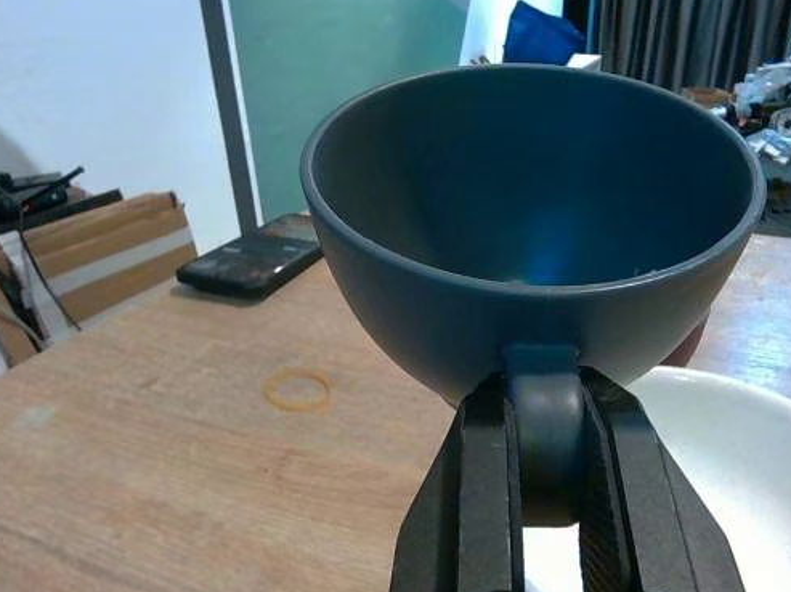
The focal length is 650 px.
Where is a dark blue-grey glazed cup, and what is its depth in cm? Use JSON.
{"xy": [499, 206], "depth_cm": 18.0}
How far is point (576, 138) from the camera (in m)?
0.169
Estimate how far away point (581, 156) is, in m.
0.170
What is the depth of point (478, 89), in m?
0.165
